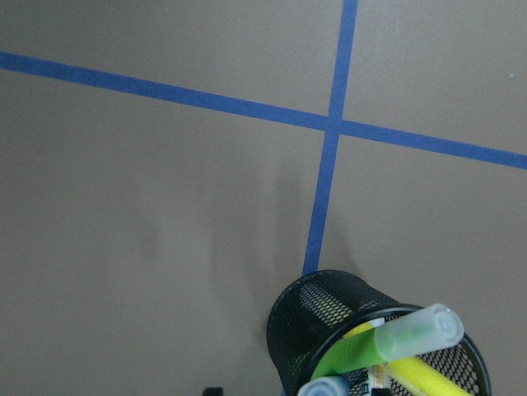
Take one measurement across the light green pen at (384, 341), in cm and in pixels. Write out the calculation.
True size ≈ 1.5 cm
Edge pixels: (380, 326), (389, 361)
Size in the image = √((389 − 380)² + (361 − 326)²) = 36 px
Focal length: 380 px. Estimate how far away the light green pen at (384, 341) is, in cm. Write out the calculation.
Depth = focal length × true size ÷ size in the image = 380 × 1.5 ÷ 36 = 15.8 cm
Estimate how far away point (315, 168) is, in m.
0.255
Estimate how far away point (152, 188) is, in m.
0.241
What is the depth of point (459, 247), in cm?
27.0
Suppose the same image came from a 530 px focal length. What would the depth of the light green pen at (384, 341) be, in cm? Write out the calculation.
Depth = focal length × true size ÷ size in the image = 530 × 1.5 ÷ 36 = 22.1 cm
